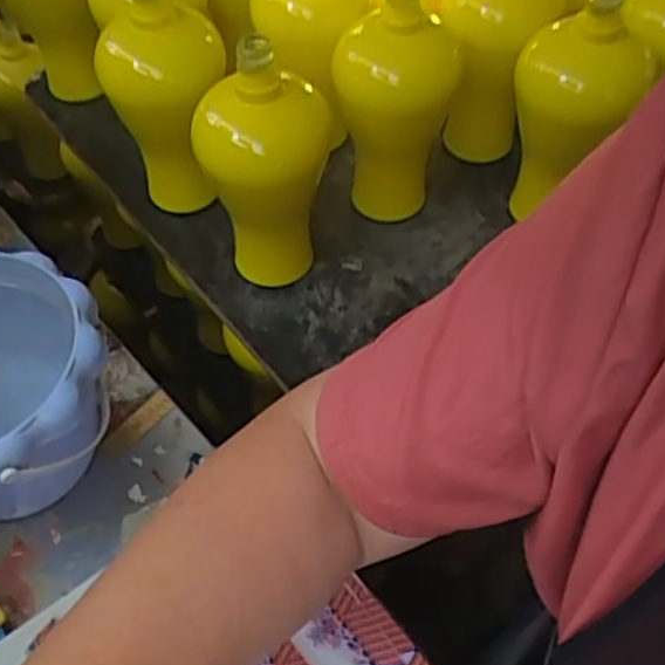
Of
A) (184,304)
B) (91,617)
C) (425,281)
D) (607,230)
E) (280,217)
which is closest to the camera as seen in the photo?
(607,230)

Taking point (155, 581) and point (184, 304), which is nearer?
point (155, 581)

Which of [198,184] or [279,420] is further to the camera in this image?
[198,184]

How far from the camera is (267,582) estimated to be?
1.018 feet

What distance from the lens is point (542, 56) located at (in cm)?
62.1

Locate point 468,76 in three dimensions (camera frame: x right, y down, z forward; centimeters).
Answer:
(11.3, -21.2, 66.3)

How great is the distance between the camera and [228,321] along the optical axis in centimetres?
67.1

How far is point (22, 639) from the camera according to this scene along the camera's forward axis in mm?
427

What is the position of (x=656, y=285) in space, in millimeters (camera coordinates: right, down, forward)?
(98, -14, 241)

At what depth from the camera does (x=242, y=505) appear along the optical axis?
1.062ft

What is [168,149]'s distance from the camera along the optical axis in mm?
677

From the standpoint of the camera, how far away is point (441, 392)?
0.30 m

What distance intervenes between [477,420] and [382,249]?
0.43 meters

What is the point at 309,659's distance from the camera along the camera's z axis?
42.7 centimetres

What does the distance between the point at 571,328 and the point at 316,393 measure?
0.443ft

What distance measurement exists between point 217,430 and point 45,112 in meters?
0.44

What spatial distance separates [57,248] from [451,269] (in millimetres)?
730

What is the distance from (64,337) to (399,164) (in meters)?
0.35

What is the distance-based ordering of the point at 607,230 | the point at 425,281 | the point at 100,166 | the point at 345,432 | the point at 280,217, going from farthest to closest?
1. the point at 100,166
2. the point at 425,281
3. the point at 280,217
4. the point at 345,432
5. the point at 607,230

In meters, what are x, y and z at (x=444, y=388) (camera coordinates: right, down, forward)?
(0.043, 0.022, 0.304)

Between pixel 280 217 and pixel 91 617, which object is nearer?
pixel 91 617

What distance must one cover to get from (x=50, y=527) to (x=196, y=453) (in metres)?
0.10

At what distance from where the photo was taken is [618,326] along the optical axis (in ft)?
0.83
